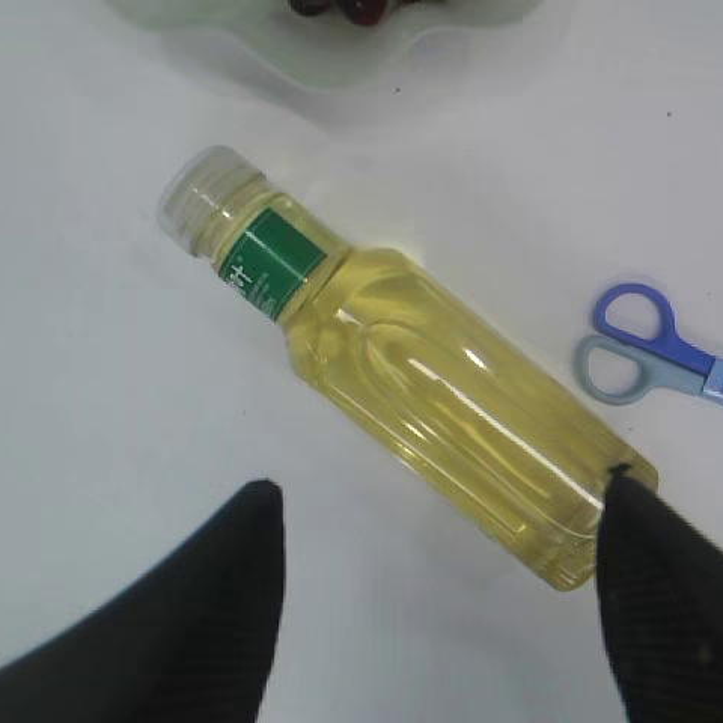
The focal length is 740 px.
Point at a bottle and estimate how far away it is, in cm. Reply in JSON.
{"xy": [381, 338], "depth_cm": 25.5}
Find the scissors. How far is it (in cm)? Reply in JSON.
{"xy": [669, 362], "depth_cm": 31.6}
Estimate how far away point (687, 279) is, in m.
0.321
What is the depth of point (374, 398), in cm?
25.9
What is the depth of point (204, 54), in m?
0.305
